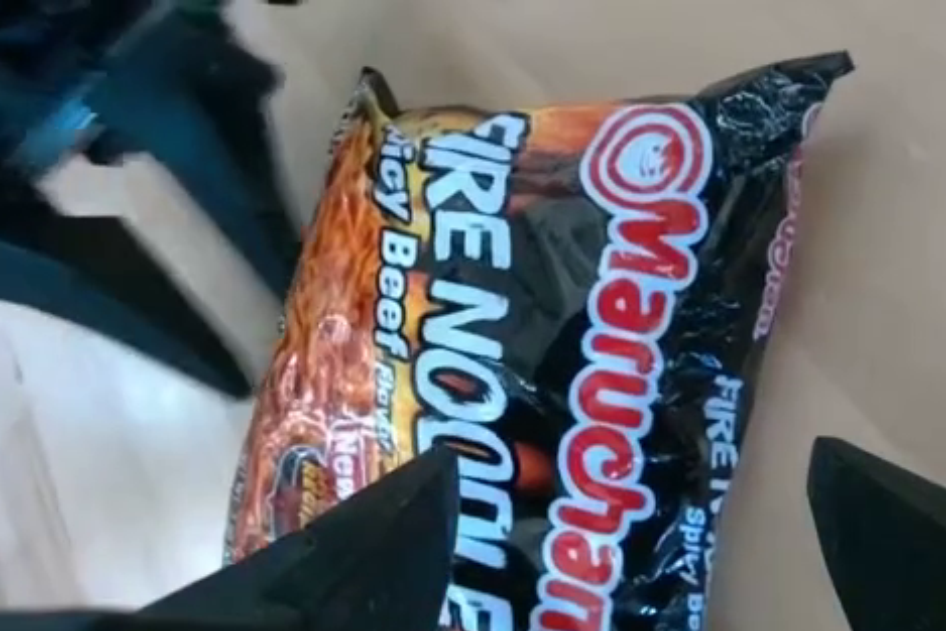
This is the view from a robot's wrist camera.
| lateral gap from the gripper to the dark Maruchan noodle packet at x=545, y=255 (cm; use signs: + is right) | -1.5 |
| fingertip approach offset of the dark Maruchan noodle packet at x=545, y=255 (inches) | 0.8 |
